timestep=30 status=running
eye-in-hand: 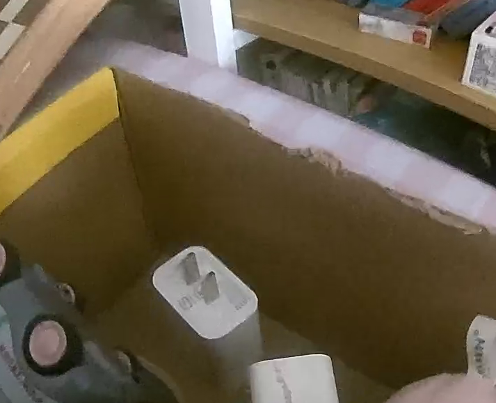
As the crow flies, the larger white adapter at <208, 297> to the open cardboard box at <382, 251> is 7cm.
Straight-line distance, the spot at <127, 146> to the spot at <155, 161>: 2cm.
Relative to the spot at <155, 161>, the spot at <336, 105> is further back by 21cm.
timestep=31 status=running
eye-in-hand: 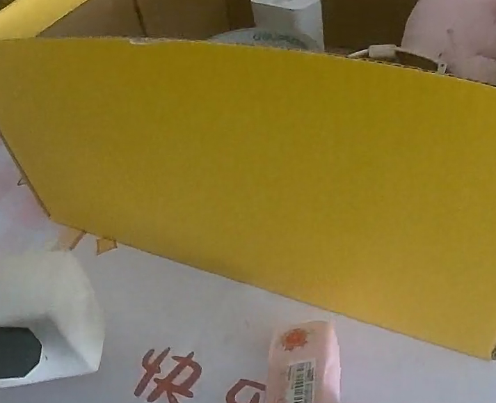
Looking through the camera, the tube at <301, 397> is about 13cm away.
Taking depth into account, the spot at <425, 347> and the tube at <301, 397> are 8cm apart.
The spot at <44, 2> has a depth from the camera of 23cm.
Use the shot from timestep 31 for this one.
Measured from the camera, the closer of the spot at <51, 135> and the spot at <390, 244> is the spot at <390, 244>.
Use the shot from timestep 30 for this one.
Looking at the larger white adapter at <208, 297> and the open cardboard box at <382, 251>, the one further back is the larger white adapter.
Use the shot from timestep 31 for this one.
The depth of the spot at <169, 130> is 17cm.
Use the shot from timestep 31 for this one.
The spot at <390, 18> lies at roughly 32cm from the camera.
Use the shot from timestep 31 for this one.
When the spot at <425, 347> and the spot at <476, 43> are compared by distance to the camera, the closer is the spot at <425, 347>.
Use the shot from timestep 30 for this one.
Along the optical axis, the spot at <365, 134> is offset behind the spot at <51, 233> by 13cm.
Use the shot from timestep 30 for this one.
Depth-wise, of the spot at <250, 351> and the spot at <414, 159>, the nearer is the spot at <250, 351>.
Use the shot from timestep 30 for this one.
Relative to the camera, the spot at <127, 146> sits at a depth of 23cm.
